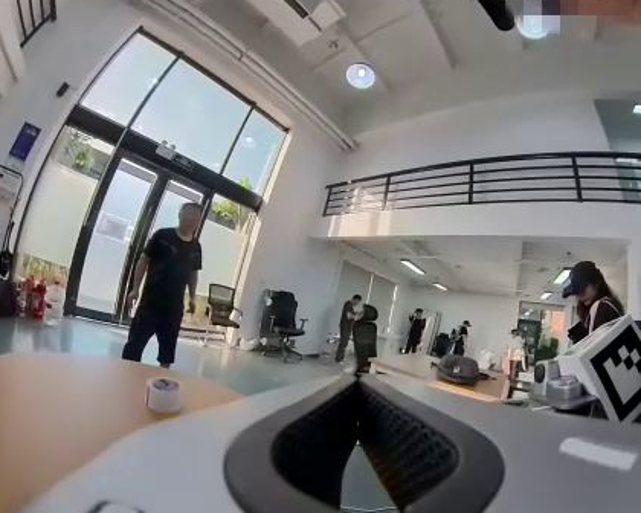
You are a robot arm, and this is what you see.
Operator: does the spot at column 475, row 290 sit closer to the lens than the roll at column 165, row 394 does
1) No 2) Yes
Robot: 1
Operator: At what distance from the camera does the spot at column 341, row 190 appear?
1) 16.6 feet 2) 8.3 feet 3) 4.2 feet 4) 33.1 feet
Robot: 1
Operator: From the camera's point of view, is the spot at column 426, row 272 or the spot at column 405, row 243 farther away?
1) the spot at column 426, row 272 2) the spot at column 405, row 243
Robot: 1
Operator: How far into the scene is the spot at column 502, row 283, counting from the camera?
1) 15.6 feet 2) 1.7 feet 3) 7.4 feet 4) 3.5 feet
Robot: 1
